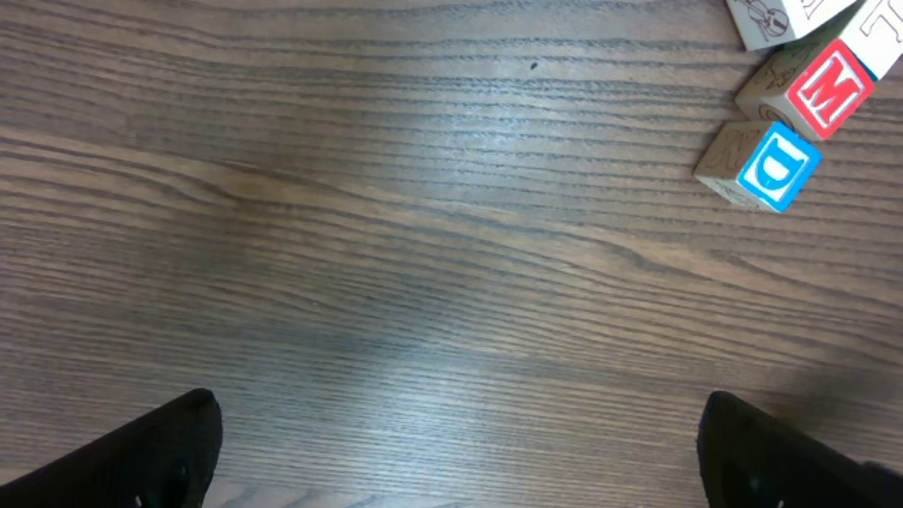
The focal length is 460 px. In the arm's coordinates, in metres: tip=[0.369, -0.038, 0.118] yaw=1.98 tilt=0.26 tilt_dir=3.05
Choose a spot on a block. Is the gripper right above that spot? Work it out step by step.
Block: pixel (759, 161)
Where the gripper would land: (417, 266)
Error right in the picture ~ 0.143 m
Error up in the picture ~ 0.051 m
Picture right, in the arm's axes = (cos(yaw), sin(yaw)) = (cos(1.98), sin(1.98)) = (-0.398, 0.917)
Picture up, in the arm's axes = (-sin(yaw), cos(yaw)) = (-0.917, -0.398)
Move = error right * picture right + error up * picture up = 0.143 * (-0.398, 0.917) + 0.051 * (-0.917, -0.398) = (-0.104, 0.111) m
Target = tip + move = (0.369, -0.038) + (-0.104, 0.111) = (0.265, 0.073) m
Length of the move = sqrt((-0.104)**2 + 0.111**2) = 0.152 m
Lined up (within 0.02 m)? 0.152 >= 0.02, so no
